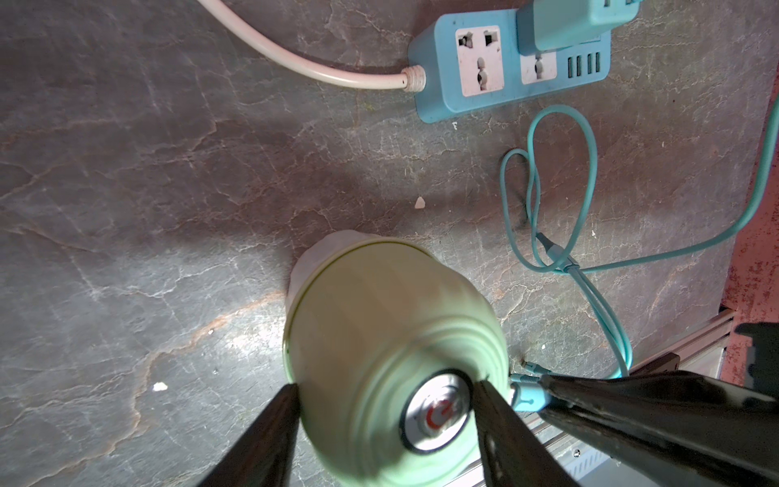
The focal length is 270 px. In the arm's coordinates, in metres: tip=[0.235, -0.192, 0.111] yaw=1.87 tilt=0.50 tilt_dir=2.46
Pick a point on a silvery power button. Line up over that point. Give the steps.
Silvery power button: at (435, 415)
Spot straight below the gripper: (386, 396)
Offset right in the picture ≈ 0.011 m
Offset up in the picture ≈ 0.000 m
Picture right, in the arm's axes = (cos(yaw), sin(yaw)) = (cos(1.87), sin(1.87)) = (-0.295, 0.956)
Picture up, in the arm's axes = (-sin(yaw), cos(yaw)) = (-0.956, -0.295)
Move = offset right · picture right + offset up · picture up = 0.011 · (-0.295, 0.956) + 0.000 · (-0.956, -0.295) = (-0.003, 0.011) m
Goal = tip + move = (0.235, -0.192) + (-0.003, 0.011) = (0.232, -0.181) m
Length of the move = √((-0.003)² + 0.011²) = 0.011 m
Lined up already (within 0.02 m)? 0.011 < 0.02, so yes
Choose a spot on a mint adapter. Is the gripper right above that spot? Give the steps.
Mint adapter: at (577, 21)
Spot straight below the gripper: (386, 396)
Offset right in the picture ≈ 0.123 m
Offset up in the picture ≈ 0.145 m
Picture right, in the arm's axes = (cos(yaw), sin(yaw)) = (cos(1.87), sin(1.87)) = (-0.295, 0.956)
Picture up, in the arm's axes = (-sin(yaw), cos(yaw)) = (-0.956, -0.295)
Move = offset right · picture right + offset up · picture up = 0.123 · (-0.295, 0.956) + 0.145 · (-0.956, -0.295) = (-0.175, 0.075) m
Goal = tip + move = (0.235, -0.192) + (-0.175, 0.075) = (0.060, -0.117) m
Length of the move = √((-0.175)² + 0.075²) = 0.190 m
Lined up (within 0.02 m)? 0.190 ≥ 0.02, so no
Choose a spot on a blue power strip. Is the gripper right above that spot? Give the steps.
Blue power strip: at (438, 109)
Spot straight below the gripper: (386, 396)
Offset right in the picture ≈ 0.071 m
Offset up in the picture ≈ 0.111 m
Picture right, in the arm's axes = (cos(yaw), sin(yaw)) = (cos(1.87), sin(1.87)) = (-0.295, 0.956)
Picture up, in the arm's axes = (-sin(yaw), cos(yaw)) = (-0.956, -0.295)
Move = offset right · picture right + offset up · picture up = 0.071 · (-0.295, 0.956) + 0.111 · (-0.956, -0.295) = (-0.127, 0.035) m
Goal = tip + move = (0.235, -0.192) + (-0.127, 0.035) = (0.108, -0.157) m
Length of the move = √((-0.127)² + 0.035²) = 0.132 m
Lined up (within 0.02 m)? 0.132 ≥ 0.02, so no
